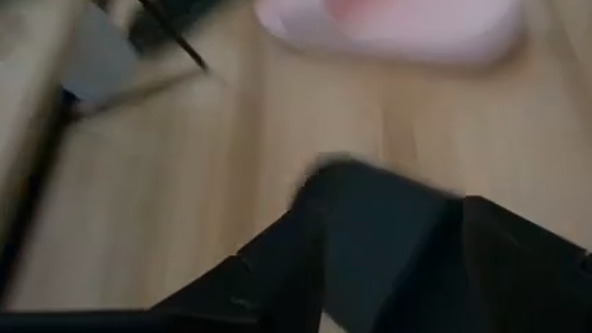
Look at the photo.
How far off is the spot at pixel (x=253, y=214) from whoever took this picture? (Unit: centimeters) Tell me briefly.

Around 36.8 centimeters.

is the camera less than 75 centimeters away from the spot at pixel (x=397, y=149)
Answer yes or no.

Yes

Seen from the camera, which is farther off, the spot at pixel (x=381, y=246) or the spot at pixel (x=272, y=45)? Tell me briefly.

Looks like the spot at pixel (x=272, y=45).

